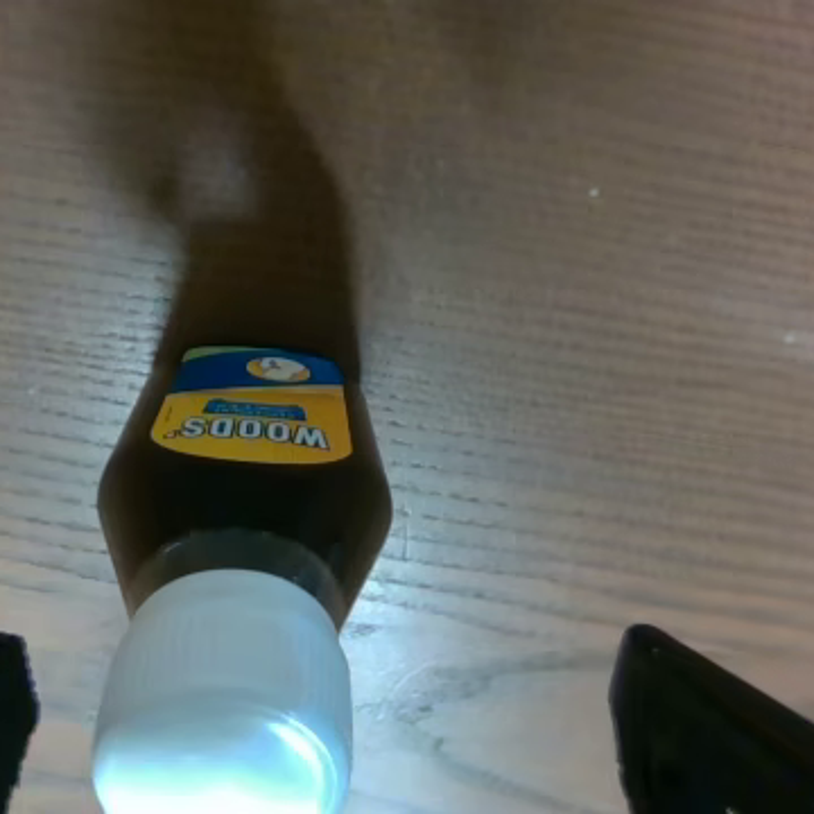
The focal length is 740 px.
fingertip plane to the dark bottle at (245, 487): 0.025 m
